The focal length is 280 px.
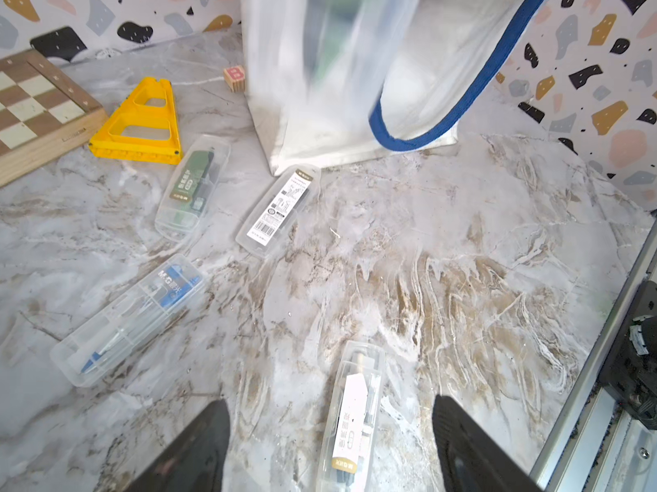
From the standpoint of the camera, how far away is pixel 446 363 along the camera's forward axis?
0.974 ft

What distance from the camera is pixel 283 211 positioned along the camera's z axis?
1.059ft

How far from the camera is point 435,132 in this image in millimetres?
346

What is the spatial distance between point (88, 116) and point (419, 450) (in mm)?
483

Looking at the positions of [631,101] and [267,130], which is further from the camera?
[631,101]

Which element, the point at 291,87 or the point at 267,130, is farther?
the point at 267,130

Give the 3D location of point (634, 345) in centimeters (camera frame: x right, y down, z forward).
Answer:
(38.6, 11.7, 33.8)

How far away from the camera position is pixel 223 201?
1.102ft

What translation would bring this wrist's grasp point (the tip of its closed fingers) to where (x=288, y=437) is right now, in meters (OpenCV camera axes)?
(-0.037, 0.105, 0.147)

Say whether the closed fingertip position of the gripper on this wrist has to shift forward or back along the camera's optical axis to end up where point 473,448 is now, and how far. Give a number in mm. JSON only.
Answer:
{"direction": "back", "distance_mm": 26}

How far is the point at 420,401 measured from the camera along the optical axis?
0.28 m

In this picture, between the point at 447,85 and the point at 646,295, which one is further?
the point at 646,295

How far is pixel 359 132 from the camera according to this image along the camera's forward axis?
35.0cm

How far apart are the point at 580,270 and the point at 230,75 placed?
1.897 ft

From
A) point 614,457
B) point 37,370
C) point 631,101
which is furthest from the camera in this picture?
point 631,101

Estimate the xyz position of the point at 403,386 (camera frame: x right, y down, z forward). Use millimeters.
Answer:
(76, 136, 278)

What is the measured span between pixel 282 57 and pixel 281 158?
4.04 inches

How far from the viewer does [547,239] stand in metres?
0.41

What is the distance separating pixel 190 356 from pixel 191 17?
0.51 m

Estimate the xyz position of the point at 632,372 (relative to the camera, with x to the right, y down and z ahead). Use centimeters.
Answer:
(36.6, 14.2, 32.1)

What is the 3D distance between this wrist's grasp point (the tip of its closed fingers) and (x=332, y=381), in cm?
18.9

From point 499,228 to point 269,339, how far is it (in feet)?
1.15

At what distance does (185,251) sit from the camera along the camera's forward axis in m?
0.30

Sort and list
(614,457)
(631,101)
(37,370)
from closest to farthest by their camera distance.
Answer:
(37,370), (614,457), (631,101)

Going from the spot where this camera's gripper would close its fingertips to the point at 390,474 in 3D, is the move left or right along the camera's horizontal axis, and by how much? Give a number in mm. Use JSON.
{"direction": "right", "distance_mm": 54}

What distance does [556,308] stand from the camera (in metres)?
0.36

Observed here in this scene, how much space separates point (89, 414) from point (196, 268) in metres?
0.14
